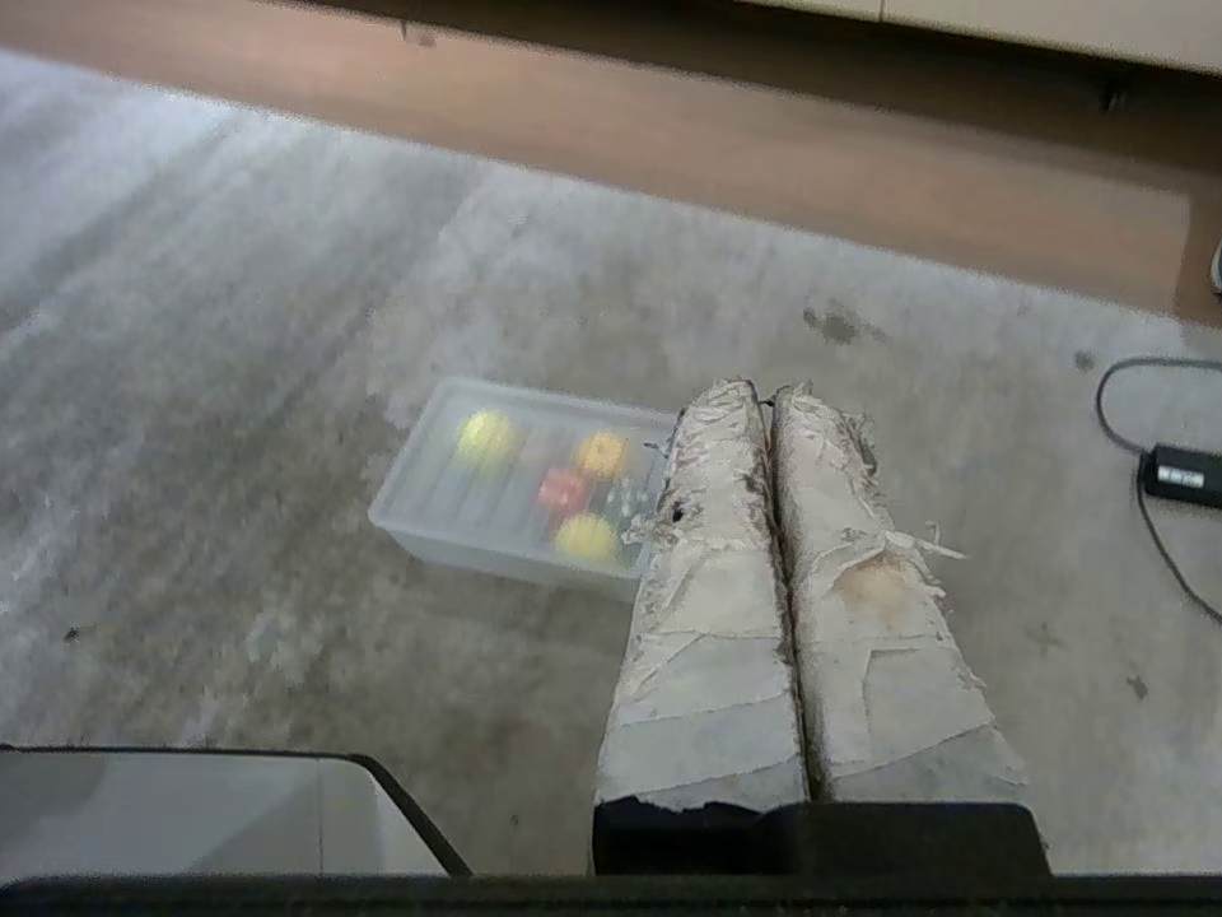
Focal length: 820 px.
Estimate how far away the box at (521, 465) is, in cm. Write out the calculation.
Physical size ~ 19.3 cm
Edges: (501, 575), (536, 391)
Apparent size = sqrt((536 - 501)**2 + (575 - 391)**2) = 187 px
Distance from the camera = focal length * physical size / apparent size = 820 * 19.3 / 187 = 84.6 cm
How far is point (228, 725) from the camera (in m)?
0.727
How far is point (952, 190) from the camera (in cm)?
112.0
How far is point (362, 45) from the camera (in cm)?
140.6
